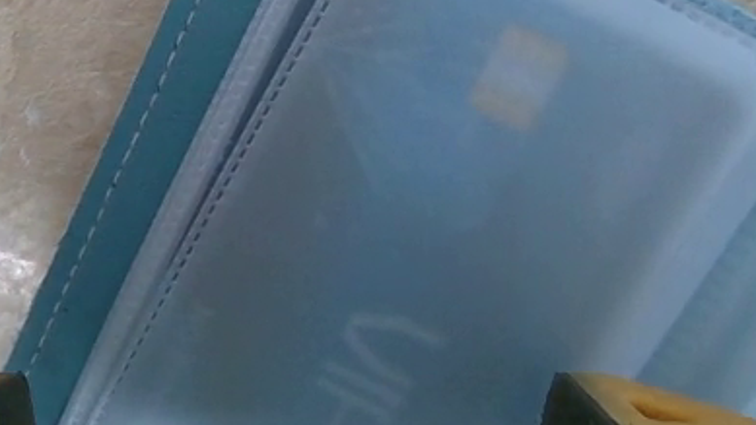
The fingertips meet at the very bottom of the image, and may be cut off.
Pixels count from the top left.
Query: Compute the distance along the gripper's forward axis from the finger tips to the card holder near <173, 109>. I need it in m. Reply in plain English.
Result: Looks like 0.023 m.
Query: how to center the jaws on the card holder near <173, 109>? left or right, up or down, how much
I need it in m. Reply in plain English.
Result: Shift it 0.015 m left and 0.030 m up.
